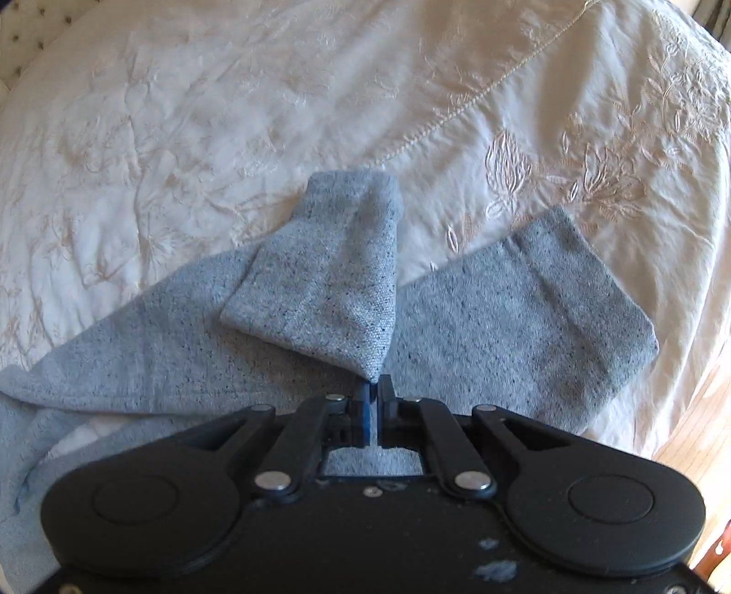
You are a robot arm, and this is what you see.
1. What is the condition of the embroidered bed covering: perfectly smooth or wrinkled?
Wrinkled
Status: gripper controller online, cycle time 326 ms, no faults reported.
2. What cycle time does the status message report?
The reported cycle time is 326 ms.
3. Which is nearer to the camera, would you say: the surface at (198, 407) or the surface at (501, 177)?
The surface at (198, 407).
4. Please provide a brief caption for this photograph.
Robotic gripper handling gray fabric on a bed
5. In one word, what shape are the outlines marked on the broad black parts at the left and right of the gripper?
Oval
6. What's the camera's distance to the cream bedspread at (229, 114) (mm)?
310 mm.
7. Checking: how far is the surface at (151, 192) from my camera right now (mm)?
284 mm.
